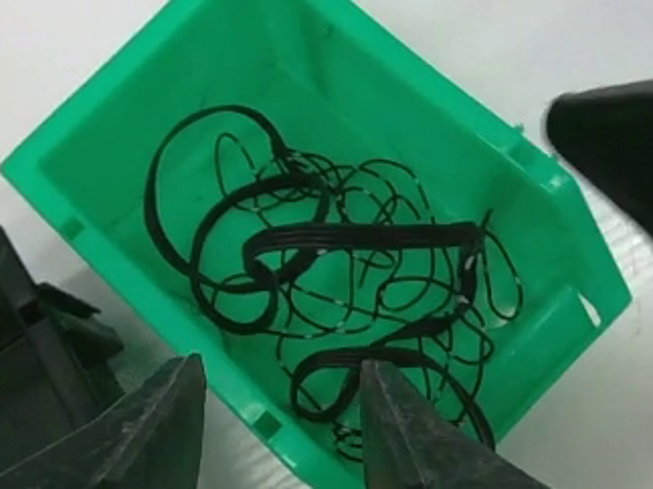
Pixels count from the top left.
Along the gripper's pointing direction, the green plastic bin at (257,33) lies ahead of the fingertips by 176 mm.
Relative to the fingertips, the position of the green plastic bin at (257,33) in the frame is higher.
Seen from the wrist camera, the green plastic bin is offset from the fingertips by 13 mm to the left.
